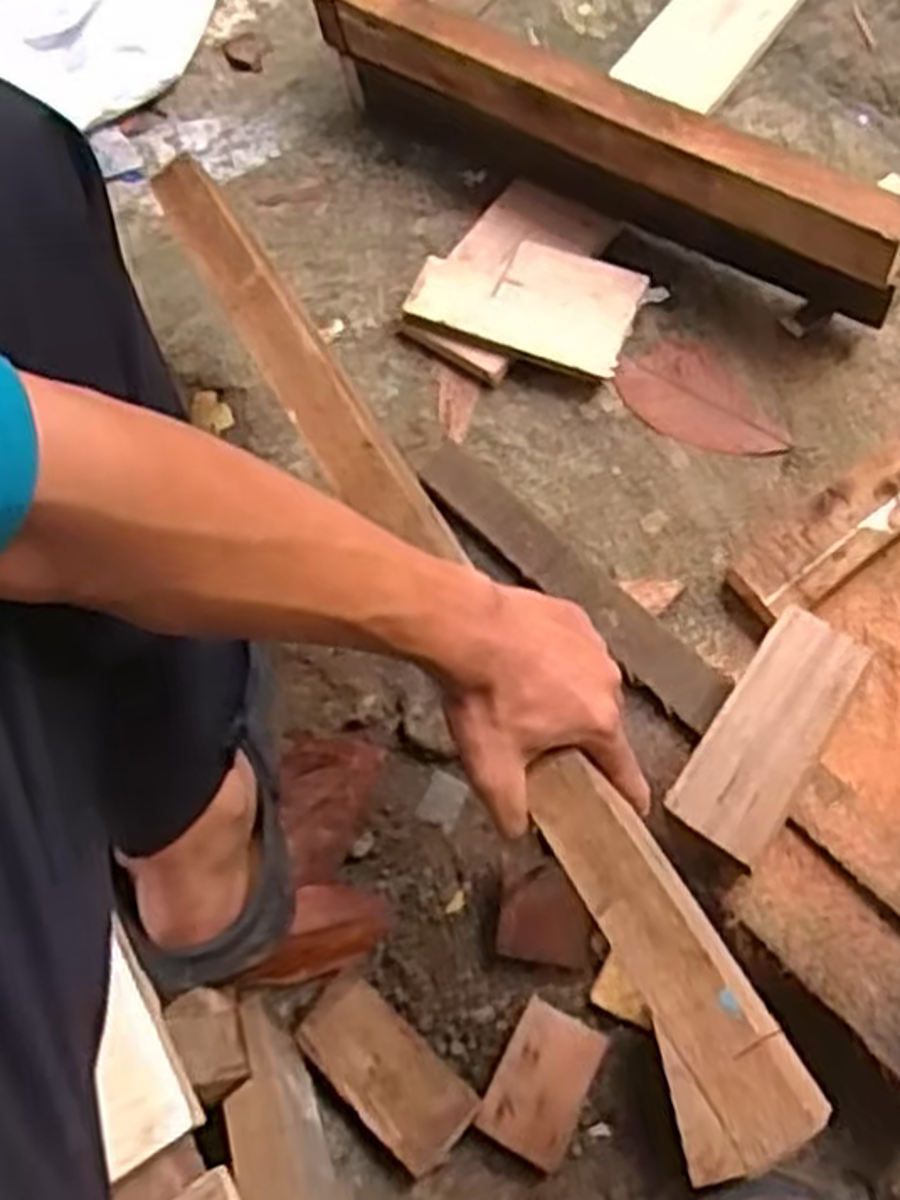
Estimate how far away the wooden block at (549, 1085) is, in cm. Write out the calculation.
Edges: (573, 1016), (511, 1155)
Actual size ≈ 9.4 cm
Size in pixels = √((573 - 511)² + (1155 - 1016)²) = 152 px
Focal length ≈ 1120 px
Distance = focal length · actual size / size in pixels = 1120 · 9.4 / 152 = 69.3 cm
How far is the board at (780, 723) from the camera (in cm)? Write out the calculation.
Edges: (836, 629), (704, 840)
Actual size ≈ 14.4 cm
Size in pixels = √((836 - 704)² + (840 - 629)²) = 249 px
Distance = focal length · actual size / size in pixels = 1120 · 14.4 / 249 = 64.8 cm
